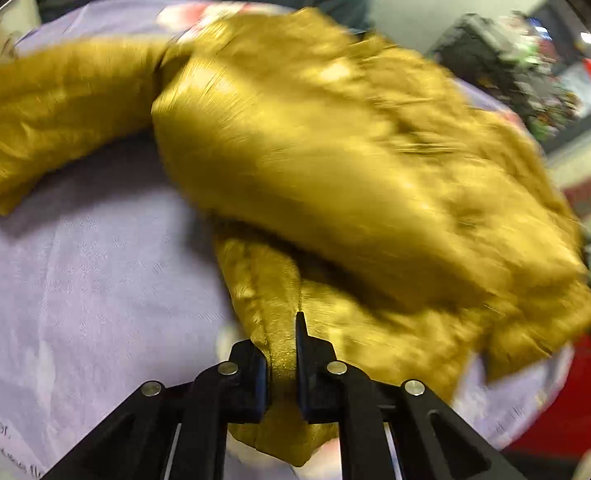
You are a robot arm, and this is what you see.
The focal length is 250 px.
### between the lilac bedsheet @ (79, 286) and the spot at pixel (100, 153) which is further from camera
The spot at pixel (100, 153).

### The spot at pixel (109, 215) — depth?
0.153 metres.

### Estimate the camera's range to the spot at pixel (105, 227).
0.150 metres.

### In three-dimensional space, how far apart are the spot at pixel (166, 287) and the lilac bedsheet @ (79, 286)?
0.073 metres.

### What depth does the camera see the spot at pixel (176, 286) at?
0.158 metres.

